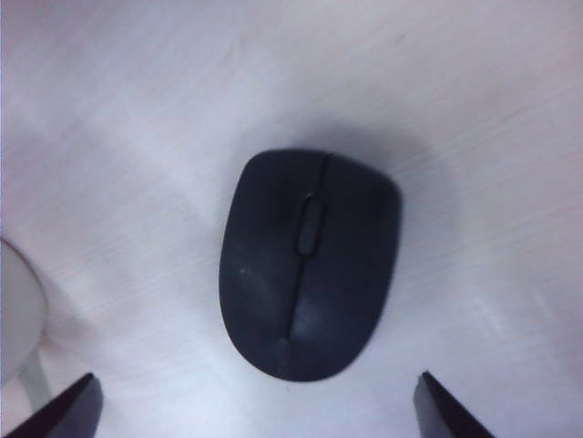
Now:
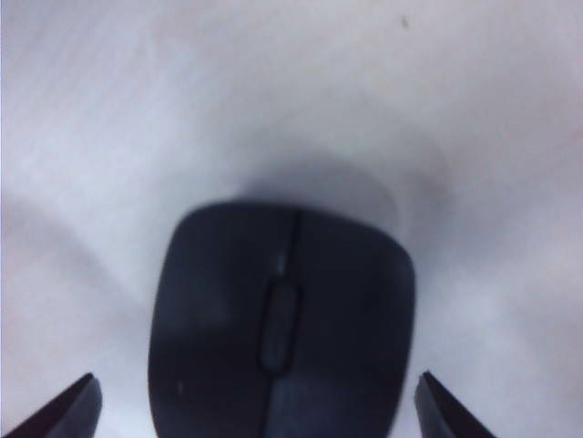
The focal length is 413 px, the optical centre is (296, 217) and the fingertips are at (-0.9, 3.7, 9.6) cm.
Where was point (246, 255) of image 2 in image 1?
[290, 182]
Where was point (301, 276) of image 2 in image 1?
[326, 196]
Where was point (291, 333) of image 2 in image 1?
[318, 233]
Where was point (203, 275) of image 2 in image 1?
[262, 195]
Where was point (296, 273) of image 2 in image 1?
[323, 195]
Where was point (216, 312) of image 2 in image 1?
[268, 221]
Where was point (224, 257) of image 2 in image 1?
[276, 184]
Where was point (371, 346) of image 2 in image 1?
[369, 249]
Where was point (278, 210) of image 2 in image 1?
[313, 153]
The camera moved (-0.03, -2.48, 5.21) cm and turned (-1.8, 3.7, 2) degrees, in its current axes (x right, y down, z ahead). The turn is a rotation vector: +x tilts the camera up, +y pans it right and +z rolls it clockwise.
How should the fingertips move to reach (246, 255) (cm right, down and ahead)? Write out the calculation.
Same point in image 1: (290, 182)
Lens distortion: small
Without the rotation = (290, 182) rotated by (1.8, -3.7, -2) degrees = (262, 169)
Parallax in y = 169 - 255 = -86 px
Pixels from centre = 169 - 217 = -48 px
Depth = (focal length * move down - pixels from centre * move ahead) / parallax = (413 * (-2.48) - (-48) * 5.21) / (-86) = (-1024.24 - (-250.08)) / (-86) = -774.16 / (-86) = 9.0 cm
Right of the camera = (x - centre x) * depth / focal length = (246 - 296) * 9.0 / 413 = -1.1 cm
Down from the camera = (y - centre y) * depth / focal length = (255 - 217) * 9.0 / 413 = 0.8 cm
Offset = (right, down, depth) - fingertips = (-1.1, 0.8, 9.0) - (-0.9, 3.7, 9.6) = (-0.2, -2.9, -0.6) cm
Between the fingers? no
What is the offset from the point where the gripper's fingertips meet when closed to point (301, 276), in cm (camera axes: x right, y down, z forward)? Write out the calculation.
Same point in image 1: (326, 196)
Lens distortion: small
Without the rotation = (326, 196) rotated by (1.8, -3.7, -2) degrees = (298, 182)
Parallax in y = 182 - 276 = -94 px
Pixels from centre = 182 - 217 = -35 px
Depth = (focal length * move down - pixels from centre * move ahead) / parallax = (413 * (-2.48) - (-35) * 5.21) / (-94) = (-1024.24 - (-182.35)) / (-94) = -841.89 / (-94) = 9.0 cm
Right of the camera = (x - centre x) * depth / focal length = (301 - 296) * 9.0 / 413 = 0.1 cm
Down from the camera = (y - centre y) * depth / focal length = (276 - 217) * 9.0 / 413 = 1.3 cm
Offset = (right, down, depth) - fingertips = (0.1, 1.3, 9.0) - (-0.9, 3.7, 9.6) = (1.0, -2.4, -0.6) cm
Between the fingers? no
